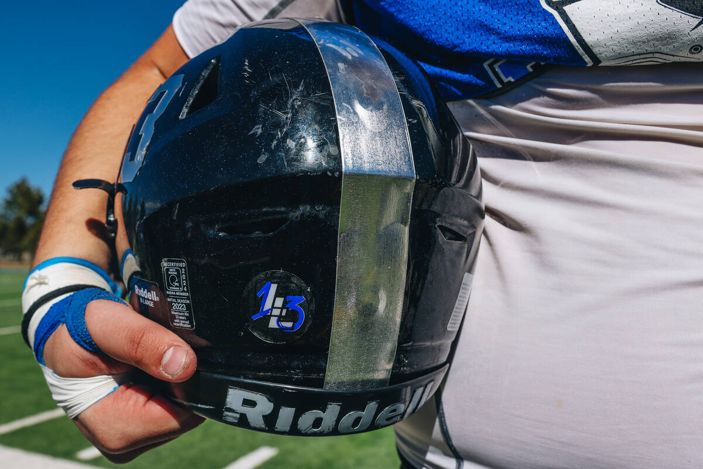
the depth at the clear helmet stripe in meters? Reply in plain English.
=> The z-distance from the camera to the clear helmet stripe is 0.413 m.
Less than 0.63 m from the camera: is that where the black football helmet is? True or false?
=> true
Depth to the spot at (x=468, y=6), please. Measure in meters. Reply in plain English.
=> Relative to the camera, the spot at (x=468, y=6) sits at a depth of 0.481 m.
What's the length of the vector from the clear helmet stripe at (x=366, y=210) to the black football helmet at (x=301, y=227) in meters? Reply in plain English.
=> A straight line from the clear helmet stripe at (x=366, y=210) to the black football helmet at (x=301, y=227) would be 0.042 m long.
Guess how far the spot at (x=187, y=206) is from the lens. Measure in meters. Reply in plain English.
=> The image puts the spot at (x=187, y=206) at a depth of 0.441 m.
